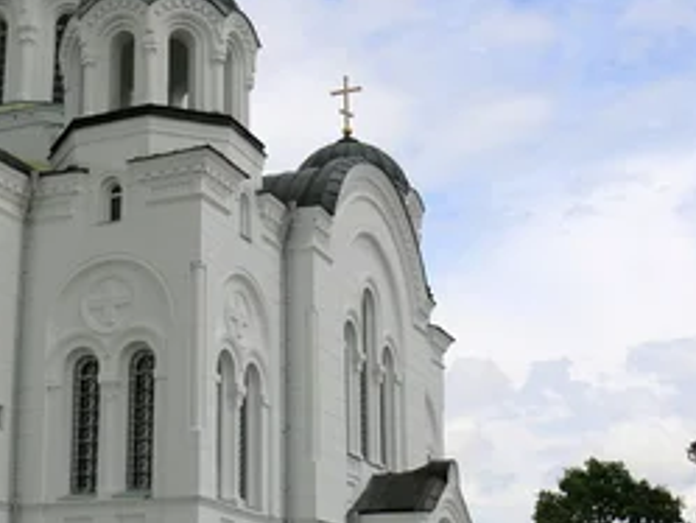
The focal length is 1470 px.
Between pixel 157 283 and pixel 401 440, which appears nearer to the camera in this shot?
pixel 157 283

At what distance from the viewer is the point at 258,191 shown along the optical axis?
28593 millimetres

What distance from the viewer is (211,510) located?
24427 millimetres

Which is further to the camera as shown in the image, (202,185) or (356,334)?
(356,334)

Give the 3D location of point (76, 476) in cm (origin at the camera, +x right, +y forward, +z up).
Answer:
(-470, 2519, -374)

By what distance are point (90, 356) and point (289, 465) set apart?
4648mm

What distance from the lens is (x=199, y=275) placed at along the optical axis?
25062 millimetres

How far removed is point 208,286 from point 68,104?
18.3ft

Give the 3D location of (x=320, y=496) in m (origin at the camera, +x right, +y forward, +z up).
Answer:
(-0.53, 27.86, -4.44)

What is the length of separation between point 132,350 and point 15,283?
2.58 meters

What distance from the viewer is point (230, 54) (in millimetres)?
29041

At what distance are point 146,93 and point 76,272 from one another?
12.5 feet

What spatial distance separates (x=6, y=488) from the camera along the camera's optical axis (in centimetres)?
2497

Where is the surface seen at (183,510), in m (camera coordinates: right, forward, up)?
(-2.70, 24.02, -4.10)

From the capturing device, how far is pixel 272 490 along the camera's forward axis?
27.2m

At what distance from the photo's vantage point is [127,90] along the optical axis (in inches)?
1116

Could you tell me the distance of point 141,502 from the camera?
961 inches

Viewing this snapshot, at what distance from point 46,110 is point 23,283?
5.43 meters

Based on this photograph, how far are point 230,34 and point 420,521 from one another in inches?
406

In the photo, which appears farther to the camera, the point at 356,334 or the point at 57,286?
the point at 356,334

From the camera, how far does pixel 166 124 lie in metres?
26.9
